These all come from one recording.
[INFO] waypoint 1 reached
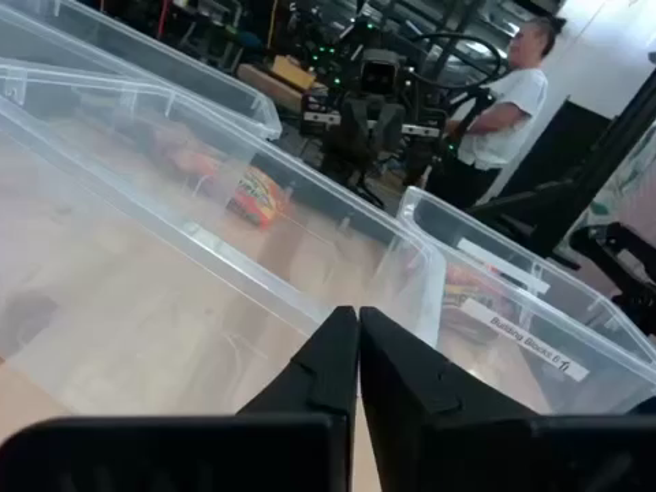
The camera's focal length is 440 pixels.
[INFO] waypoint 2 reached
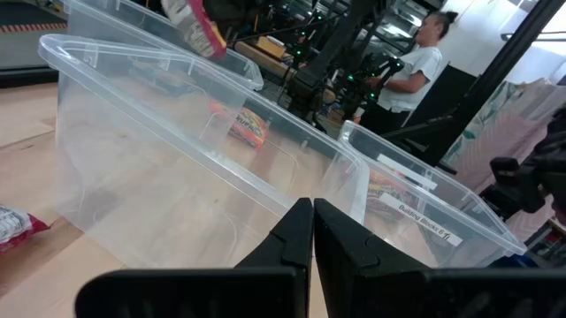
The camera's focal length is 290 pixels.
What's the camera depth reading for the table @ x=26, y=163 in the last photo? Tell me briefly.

It's 29.4 centimeters away.

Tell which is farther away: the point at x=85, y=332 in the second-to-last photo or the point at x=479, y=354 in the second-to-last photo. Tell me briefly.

I'd go with the point at x=479, y=354 in the second-to-last photo.

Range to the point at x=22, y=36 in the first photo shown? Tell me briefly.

It's 32.0 centimeters away.

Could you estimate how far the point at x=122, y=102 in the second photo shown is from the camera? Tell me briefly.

It's 18.3 centimeters away.

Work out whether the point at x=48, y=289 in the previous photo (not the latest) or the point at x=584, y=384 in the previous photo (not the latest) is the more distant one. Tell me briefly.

Looks like the point at x=584, y=384 in the previous photo (not the latest).

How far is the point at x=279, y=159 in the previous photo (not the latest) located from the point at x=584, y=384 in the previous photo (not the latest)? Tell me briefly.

roughly 30.5 centimeters

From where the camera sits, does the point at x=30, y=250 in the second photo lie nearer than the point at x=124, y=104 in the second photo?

No

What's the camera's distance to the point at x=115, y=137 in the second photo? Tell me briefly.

Maybe 21.4 centimeters.

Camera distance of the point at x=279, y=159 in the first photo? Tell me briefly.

It's 36.4 centimeters away.

